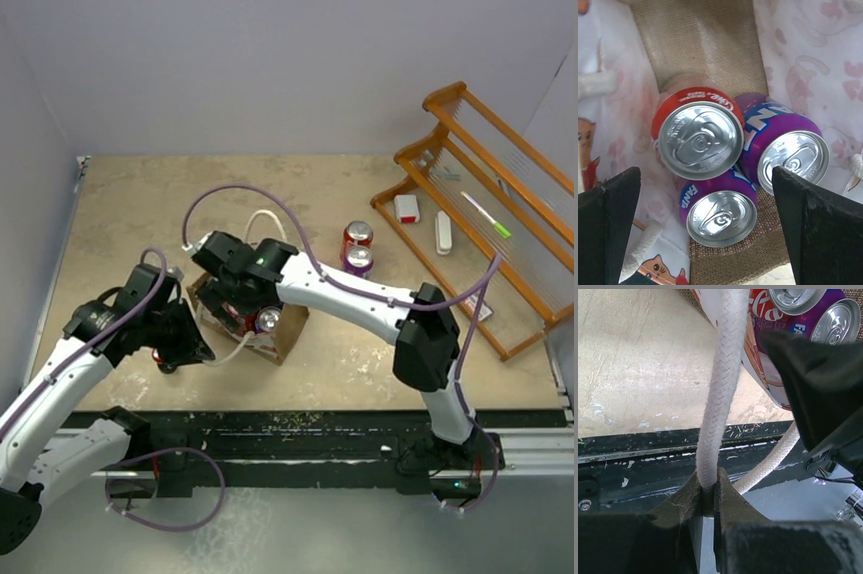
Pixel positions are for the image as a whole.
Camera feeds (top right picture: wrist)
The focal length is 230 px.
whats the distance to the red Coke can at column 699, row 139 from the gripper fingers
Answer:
21 mm
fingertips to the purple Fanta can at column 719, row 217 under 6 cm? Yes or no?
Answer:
yes
